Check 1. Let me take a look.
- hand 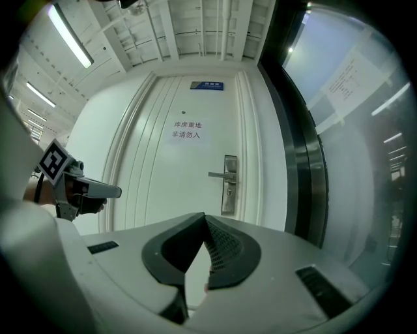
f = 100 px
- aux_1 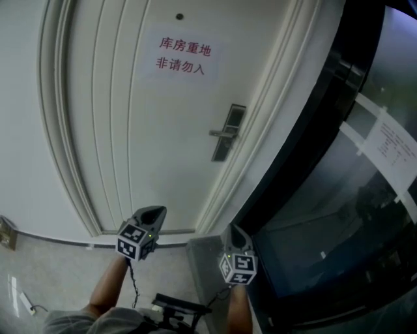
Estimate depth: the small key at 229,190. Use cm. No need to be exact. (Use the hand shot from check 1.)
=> 52 cm
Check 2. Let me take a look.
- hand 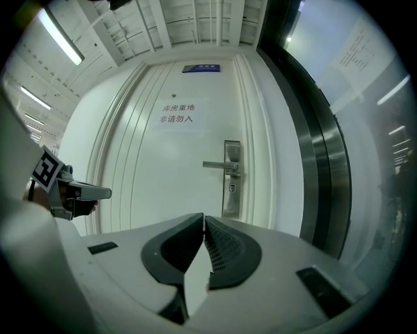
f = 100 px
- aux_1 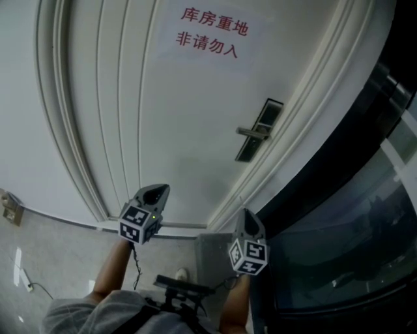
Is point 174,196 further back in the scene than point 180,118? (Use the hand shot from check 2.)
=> nope
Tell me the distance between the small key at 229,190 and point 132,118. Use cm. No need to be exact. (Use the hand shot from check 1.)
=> 90 cm
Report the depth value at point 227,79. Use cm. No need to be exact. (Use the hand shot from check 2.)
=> 55 cm
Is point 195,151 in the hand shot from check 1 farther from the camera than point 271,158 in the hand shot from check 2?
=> yep
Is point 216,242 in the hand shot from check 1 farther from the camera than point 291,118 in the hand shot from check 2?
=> nope
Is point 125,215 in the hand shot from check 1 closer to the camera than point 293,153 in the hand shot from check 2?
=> nope
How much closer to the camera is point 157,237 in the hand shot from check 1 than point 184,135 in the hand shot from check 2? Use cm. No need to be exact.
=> 40 cm
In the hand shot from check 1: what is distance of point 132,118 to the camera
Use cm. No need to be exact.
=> 63 cm
